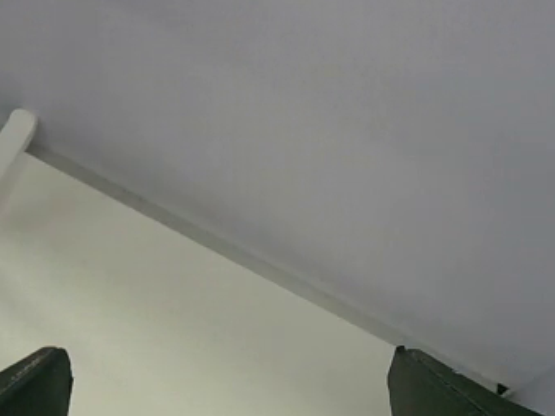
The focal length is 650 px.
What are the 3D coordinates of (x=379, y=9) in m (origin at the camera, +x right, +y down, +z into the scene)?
(0.082, -0.161, 0.550)

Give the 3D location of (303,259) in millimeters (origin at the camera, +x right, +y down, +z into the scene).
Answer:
(30, 62, 761)

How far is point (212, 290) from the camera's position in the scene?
0.712m

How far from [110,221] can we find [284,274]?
0.212 metres

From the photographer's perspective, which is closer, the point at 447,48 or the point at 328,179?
the point at 447,48

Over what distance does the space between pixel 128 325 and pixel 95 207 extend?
154 millimetres

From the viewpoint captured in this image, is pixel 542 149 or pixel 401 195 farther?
pixel 401 195

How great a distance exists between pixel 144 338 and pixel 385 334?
29.3cm

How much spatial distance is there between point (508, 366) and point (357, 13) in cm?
45.8

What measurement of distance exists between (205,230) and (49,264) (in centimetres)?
19.1

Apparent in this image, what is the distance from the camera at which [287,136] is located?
65.7cm

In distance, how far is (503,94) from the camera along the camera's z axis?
0.565 m

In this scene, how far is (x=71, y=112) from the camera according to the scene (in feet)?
2.368

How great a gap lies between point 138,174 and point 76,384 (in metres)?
0.266

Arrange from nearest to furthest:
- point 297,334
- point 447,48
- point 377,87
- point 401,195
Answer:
point 447,48 < point 377,87 < point 401,195 < point 297,334

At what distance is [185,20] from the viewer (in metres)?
0.608

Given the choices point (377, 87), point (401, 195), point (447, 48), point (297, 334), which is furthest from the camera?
point (297, 334)

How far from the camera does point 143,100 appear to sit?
683 millimetres

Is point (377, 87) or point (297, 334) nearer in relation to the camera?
point (377, 87)

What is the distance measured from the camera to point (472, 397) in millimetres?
105

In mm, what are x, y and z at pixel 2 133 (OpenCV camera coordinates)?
(-309, -84, 713)

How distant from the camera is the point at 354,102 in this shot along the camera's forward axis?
0.611m

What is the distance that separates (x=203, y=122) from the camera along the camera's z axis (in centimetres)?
67.7
